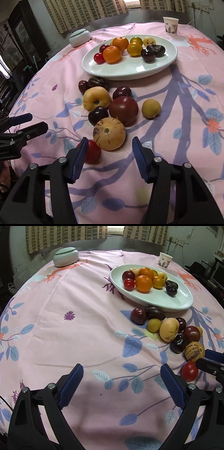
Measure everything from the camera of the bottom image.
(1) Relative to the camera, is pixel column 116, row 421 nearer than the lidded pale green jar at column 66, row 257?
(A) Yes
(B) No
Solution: A
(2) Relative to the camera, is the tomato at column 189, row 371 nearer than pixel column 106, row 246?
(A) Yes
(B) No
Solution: A
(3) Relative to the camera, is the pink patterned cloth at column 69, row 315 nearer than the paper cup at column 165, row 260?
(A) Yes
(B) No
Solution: A
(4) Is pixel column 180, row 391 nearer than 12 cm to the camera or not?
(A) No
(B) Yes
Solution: B
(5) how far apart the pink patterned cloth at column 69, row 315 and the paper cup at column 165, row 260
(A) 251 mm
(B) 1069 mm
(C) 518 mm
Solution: C
